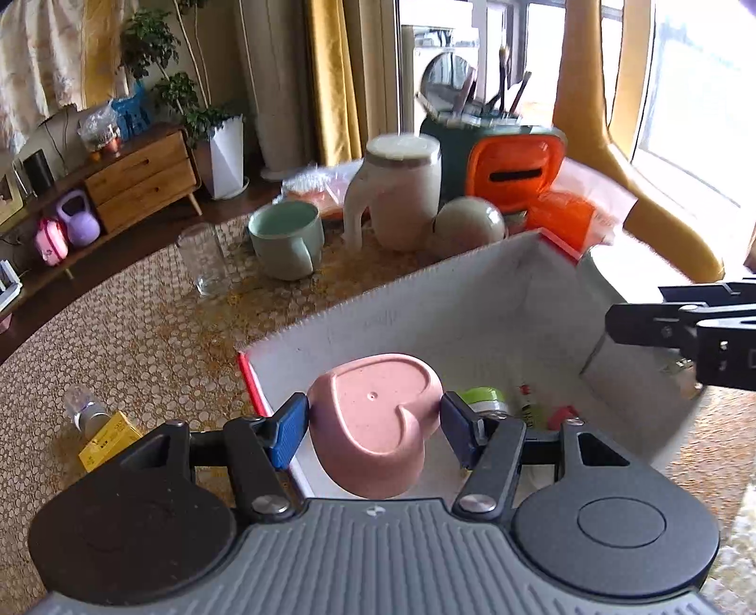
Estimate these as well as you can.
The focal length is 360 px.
> Is the yellow block at (106,440) found to the left or right of the white jug in this wrist-cam image? Answer in JSON.
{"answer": "left"}
> Look at the red box at (472,312): is the green mug to its left or its right in the photo? Answer in JSON.
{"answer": "left"}
> The orange case at (515,168) doesn't move. Which way, right or left, does the yellow block at (106,440) need to travel in the image to reach it? Answer in JSON.
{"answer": "right"}
> Is the green mug too wide relative to a 120 mm gripper opening? Answer in JSON.
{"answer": false}
> left or right: which way does the green mug go to reach the green-capped tube? Answer in JSON.
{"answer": "right"}
> So to get the yellow block at (106,440) to the green mug, are we moving it closer to the camera or farther from the camera? Answer in JSON.
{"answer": "farther"}
